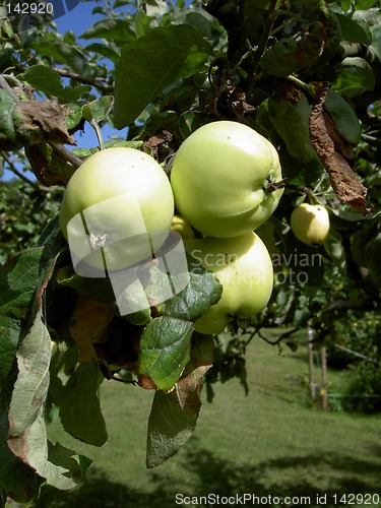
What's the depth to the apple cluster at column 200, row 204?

51.2 centimetres

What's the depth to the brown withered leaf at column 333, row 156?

57.4 centimetres

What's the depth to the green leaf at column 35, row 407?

47.8 centimetres

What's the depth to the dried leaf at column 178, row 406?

55.7 centimetres

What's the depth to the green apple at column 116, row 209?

47.5 centimetres

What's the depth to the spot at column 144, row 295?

49.5 centimetres

